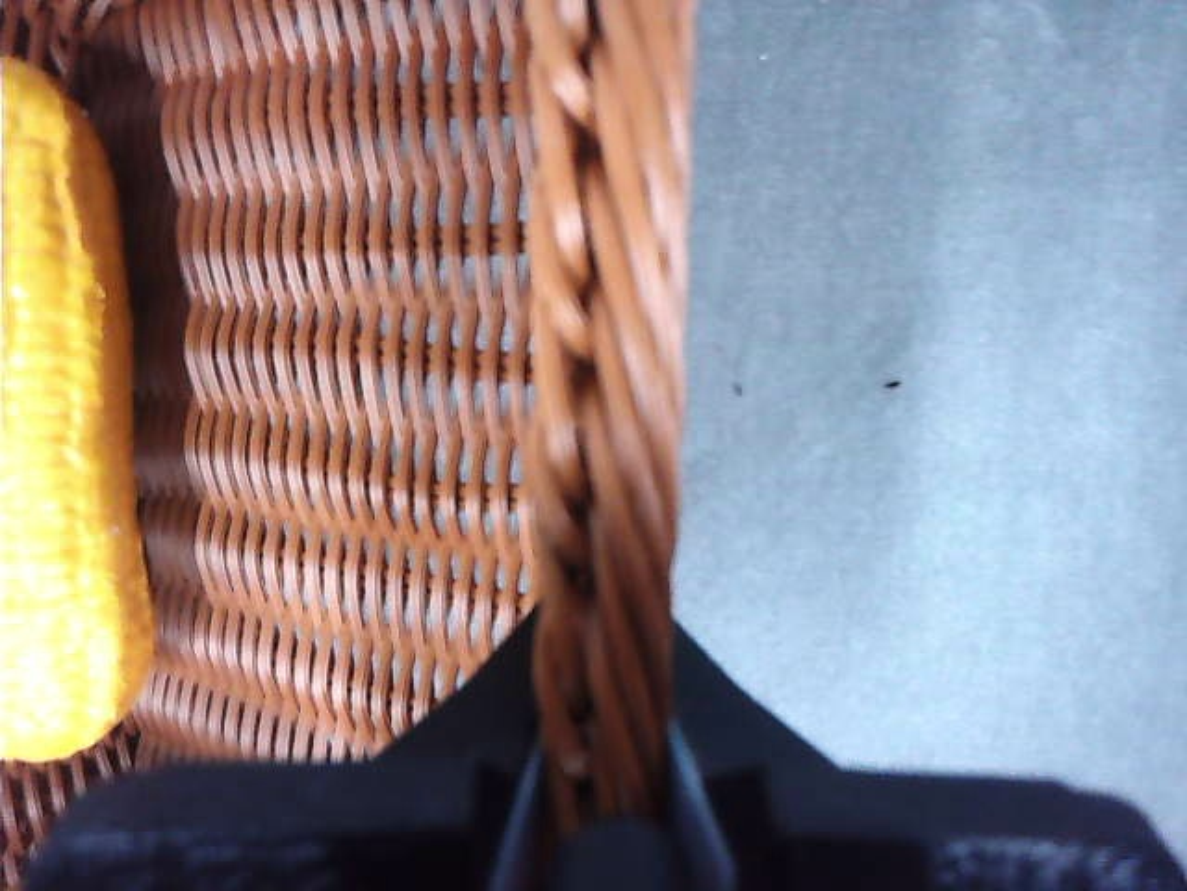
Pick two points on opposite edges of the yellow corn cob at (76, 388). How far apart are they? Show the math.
Physical size ~ 14.6 cm
Edges: (76, 110), (76, 752)
Apparent size = 752 - 110 = 642 px
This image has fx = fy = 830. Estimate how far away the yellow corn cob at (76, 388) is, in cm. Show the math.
Depth = focal length * physical size / apparent size = 830 * 14.6 / 642 = 18.9 cm
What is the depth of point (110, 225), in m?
0.196
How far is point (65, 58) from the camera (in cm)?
20.4
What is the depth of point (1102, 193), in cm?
28.2
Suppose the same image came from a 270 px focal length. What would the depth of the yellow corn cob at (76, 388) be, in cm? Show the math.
Depth = focal length * physical size / apparent size = 270 * 14.6 / 642 = 6.1 cm
